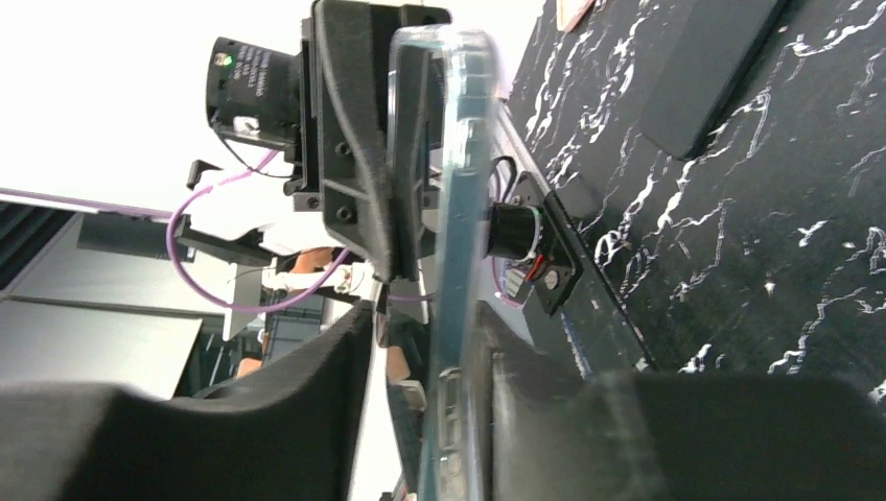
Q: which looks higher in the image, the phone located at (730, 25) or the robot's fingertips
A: The phone located at (730, 25).
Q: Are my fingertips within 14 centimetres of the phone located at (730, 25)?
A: No.
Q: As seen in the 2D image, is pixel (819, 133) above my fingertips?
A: Yes.
